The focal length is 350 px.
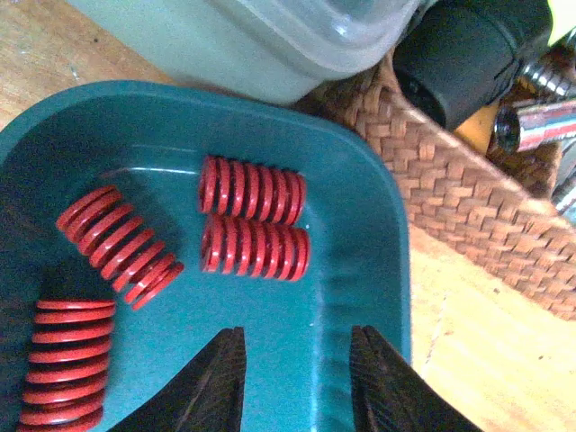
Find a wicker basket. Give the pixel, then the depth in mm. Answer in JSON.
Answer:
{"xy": [467, 216], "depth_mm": 201}

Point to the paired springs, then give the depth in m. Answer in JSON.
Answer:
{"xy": [257, 251], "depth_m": 0.170}

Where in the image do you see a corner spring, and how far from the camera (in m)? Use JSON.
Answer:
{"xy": [67, 365], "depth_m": 0.140}

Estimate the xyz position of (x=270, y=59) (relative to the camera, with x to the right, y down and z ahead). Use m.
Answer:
(-0.009, -0.058, 0.126)

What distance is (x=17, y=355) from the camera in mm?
130

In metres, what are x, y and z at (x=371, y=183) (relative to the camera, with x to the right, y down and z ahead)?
(0.036, -0.018, 0.166)

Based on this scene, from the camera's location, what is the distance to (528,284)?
0.802 ft

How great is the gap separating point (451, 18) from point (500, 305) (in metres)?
0.22

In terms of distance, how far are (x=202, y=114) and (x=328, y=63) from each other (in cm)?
5.9

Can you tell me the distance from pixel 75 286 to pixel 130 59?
123 mm

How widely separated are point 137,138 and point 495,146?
0.19m

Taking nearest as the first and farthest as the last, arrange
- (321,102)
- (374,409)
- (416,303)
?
(374,409)
(321,102)
(416,303)

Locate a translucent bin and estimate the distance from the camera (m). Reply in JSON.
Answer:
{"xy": [271, 46], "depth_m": 0.117}

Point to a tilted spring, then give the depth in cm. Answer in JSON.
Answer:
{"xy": [120, 244], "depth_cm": 15.6}

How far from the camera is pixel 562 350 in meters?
0.29

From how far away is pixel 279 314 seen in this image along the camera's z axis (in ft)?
0.66

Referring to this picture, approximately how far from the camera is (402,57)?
14.8cm

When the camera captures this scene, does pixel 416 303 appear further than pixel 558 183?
Yes

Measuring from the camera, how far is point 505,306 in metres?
0.28

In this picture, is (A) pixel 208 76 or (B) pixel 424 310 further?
(B) pixel 424 310

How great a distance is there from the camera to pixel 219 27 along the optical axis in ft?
0.41

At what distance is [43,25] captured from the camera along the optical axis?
0.18m

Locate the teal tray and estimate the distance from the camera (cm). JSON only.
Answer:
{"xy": [355, 269], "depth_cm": 18.1}
